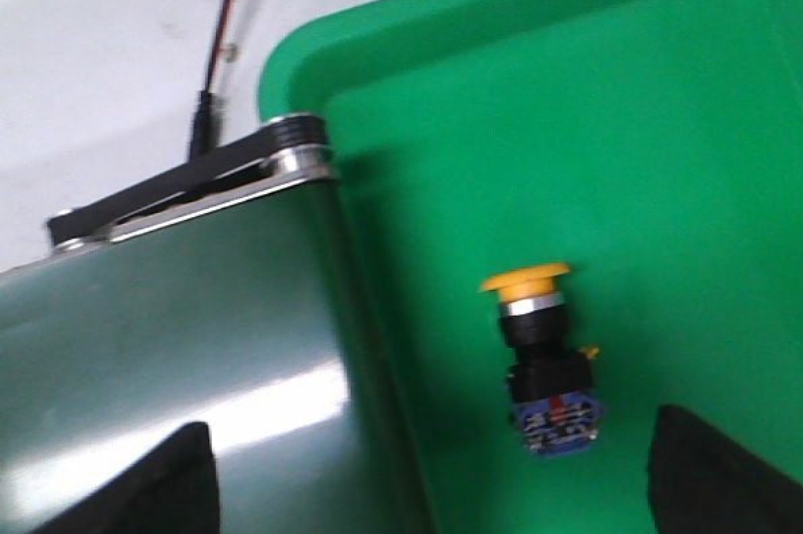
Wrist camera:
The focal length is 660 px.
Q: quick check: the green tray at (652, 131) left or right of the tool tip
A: Easy: right.
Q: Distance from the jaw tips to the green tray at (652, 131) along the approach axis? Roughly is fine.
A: It's 8 inches.
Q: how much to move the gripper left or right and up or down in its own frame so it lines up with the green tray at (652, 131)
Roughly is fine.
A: The gripper should go 4 inches to the right and 1 inch up.
